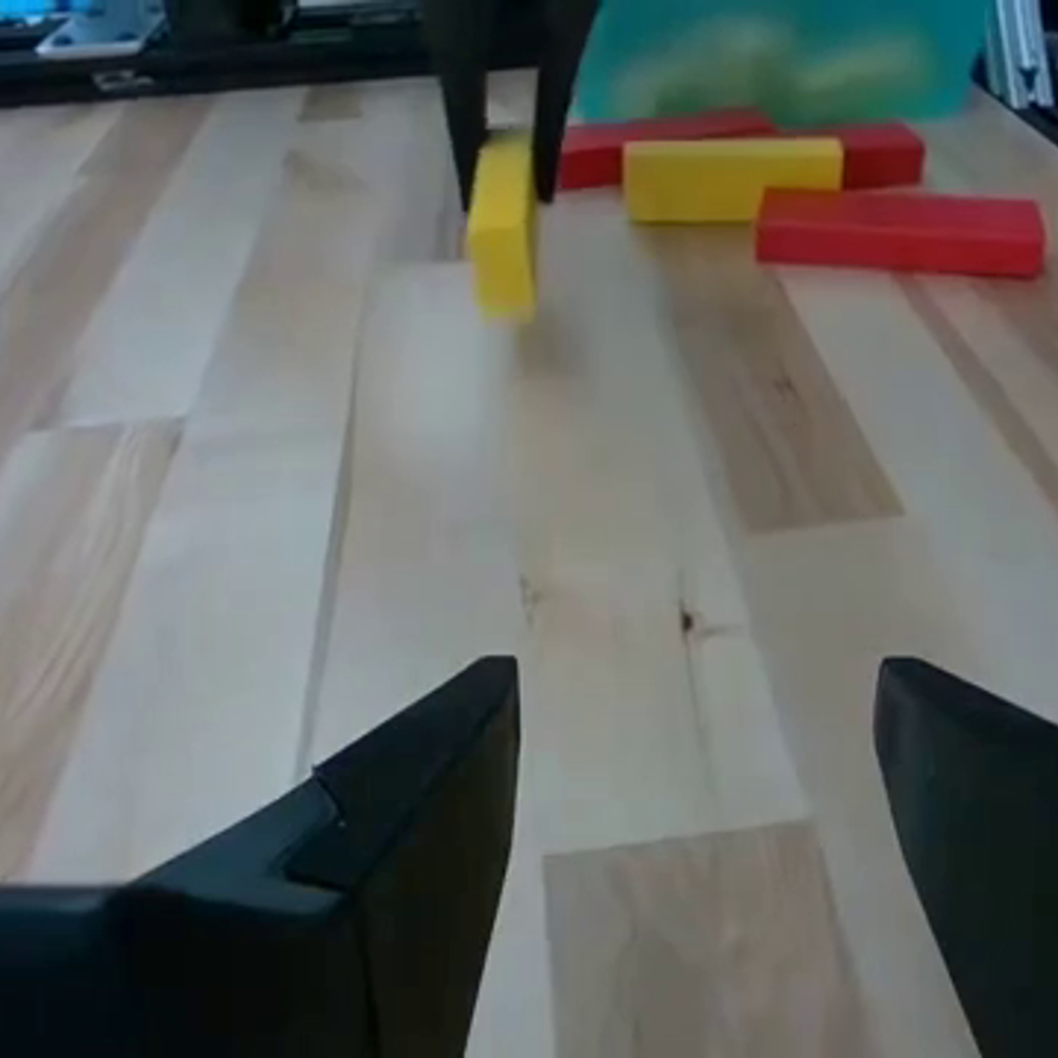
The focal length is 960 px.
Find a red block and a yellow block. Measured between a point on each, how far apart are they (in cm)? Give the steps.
Red block: at (886, 230), depth ≈ 30.2 cm
Yellow block: at (697, 180), depth ≈ 33.1 cm
Gap in the image plane ≈ 6.3 cm
Depth gap = 33.1 - 30.2 = 2.9 cm
Total distance = sqrt(gap in the image plane^2 + depth gap^2) = sqrt(6.3^2 + 2.9^2) = 6.9 cm
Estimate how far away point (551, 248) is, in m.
0.329
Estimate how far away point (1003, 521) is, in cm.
21.7
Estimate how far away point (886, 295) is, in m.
0.298
